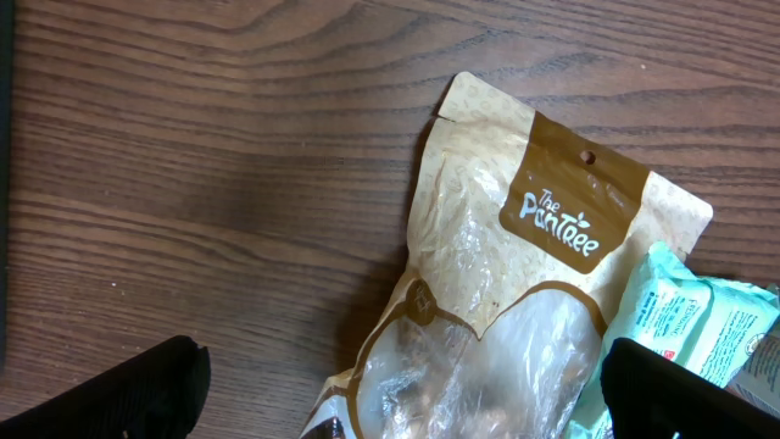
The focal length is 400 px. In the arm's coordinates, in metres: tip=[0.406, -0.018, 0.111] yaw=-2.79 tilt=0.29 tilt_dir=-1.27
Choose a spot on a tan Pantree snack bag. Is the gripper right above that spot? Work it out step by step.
Tan Pantree snack bag: at (542, 212)
Where the gripper would land: (386, 247)
Offset right in the image ≈ 0.073 m
Offset up in the image ≈ 0.023 m
Image right, in the arm's axes = (cos(yaw), sin(yaw)) = (cos(-2.79), sin(-2.79)) = (-0.939, -0.344)
Image up, in the arm's axes = (-sin(yaw), cos(yaw)) = (0.344, -0.939)
Move = offset right · image right + offset up · image up = 0.073 · (-0.939, -0.344) + 0.023 · (0.344, -0.939) = (-0.061, -0.047) m
Target = tip + move = (0.406, -0.018) + (-0.061, -0.047) = (0.345, -0.065) m
Distance to move = √((-0.061)² + (-0.047)²) = 0.077 m
Lined up (within 0.02 m)? 0.077 ≥ 0.02, so no
